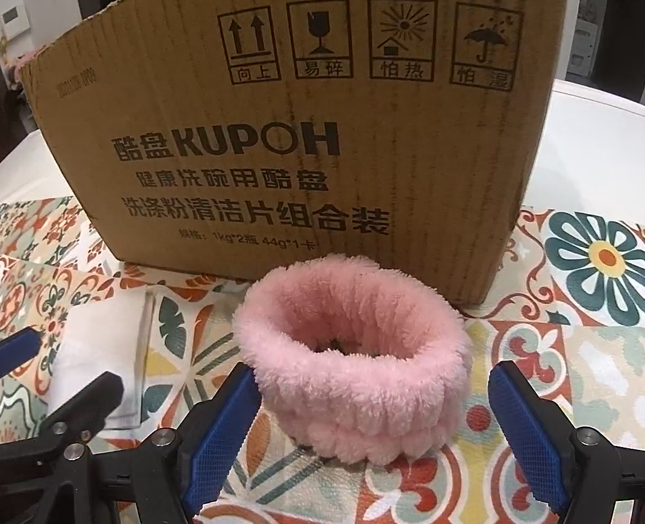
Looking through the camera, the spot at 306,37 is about 3.0in away.
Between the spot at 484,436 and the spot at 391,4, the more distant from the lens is the spot at 484,436.
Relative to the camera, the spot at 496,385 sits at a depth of 3.8in.
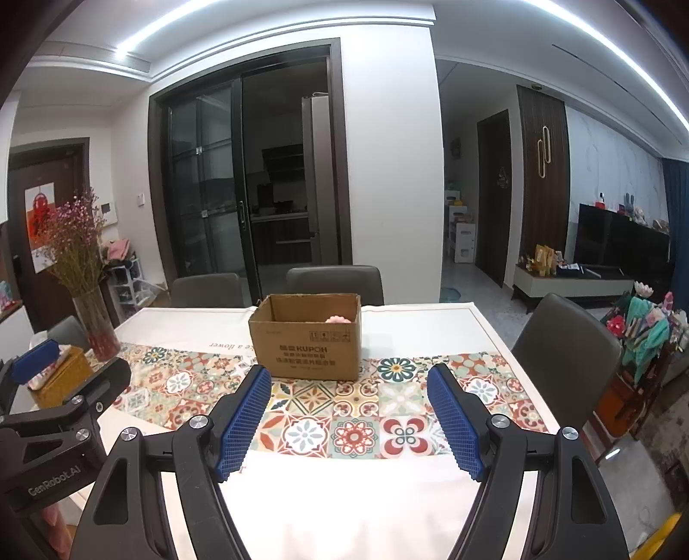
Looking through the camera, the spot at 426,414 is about 18.0in away.
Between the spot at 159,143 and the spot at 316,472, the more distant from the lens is the spot at 159,143.
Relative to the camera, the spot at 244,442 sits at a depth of 3.4in.
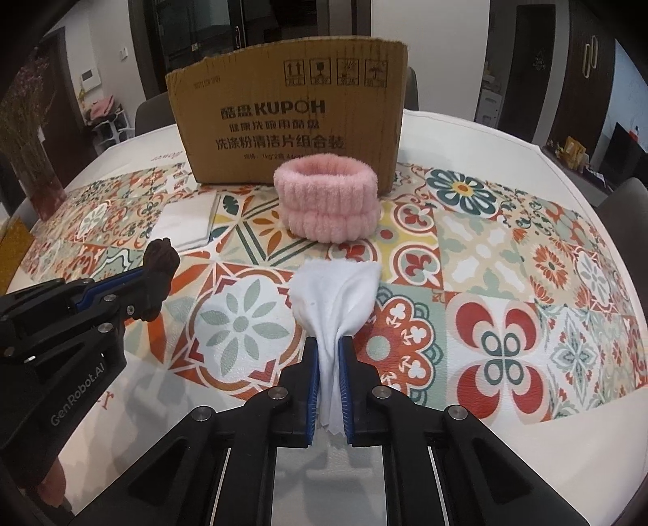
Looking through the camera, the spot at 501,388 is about 4.7in away.
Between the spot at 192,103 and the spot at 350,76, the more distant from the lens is the spot at 192,103.
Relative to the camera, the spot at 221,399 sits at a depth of 5.0in.
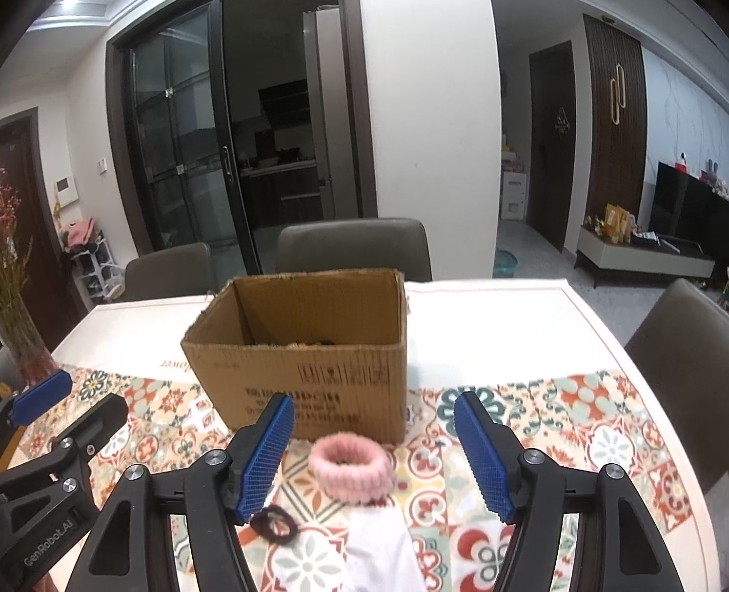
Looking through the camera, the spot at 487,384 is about 14.7in away.
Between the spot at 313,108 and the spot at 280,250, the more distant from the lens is the spot at 313,108.
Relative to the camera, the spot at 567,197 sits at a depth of 85.6in.
